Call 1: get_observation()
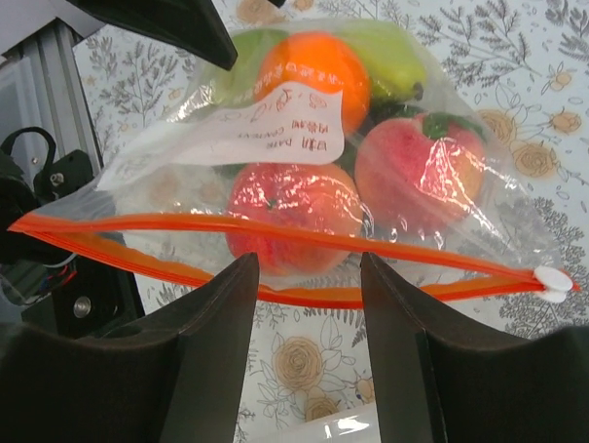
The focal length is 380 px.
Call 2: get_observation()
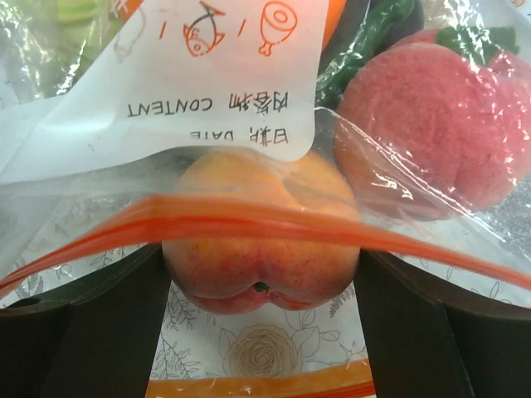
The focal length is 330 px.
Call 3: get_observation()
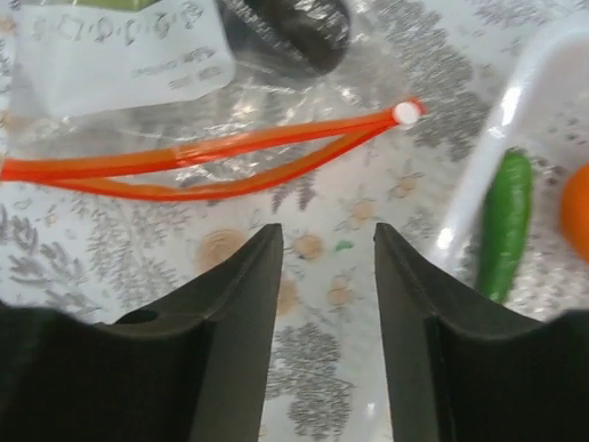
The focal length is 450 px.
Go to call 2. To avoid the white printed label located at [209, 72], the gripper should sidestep right.
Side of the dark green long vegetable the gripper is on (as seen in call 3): left
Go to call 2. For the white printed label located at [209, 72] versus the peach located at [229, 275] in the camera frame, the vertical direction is up.
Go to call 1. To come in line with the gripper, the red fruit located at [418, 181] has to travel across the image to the left.
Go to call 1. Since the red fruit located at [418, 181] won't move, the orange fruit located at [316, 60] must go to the right in the image to meet it.
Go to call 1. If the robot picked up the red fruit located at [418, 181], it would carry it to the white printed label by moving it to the left in the frame.
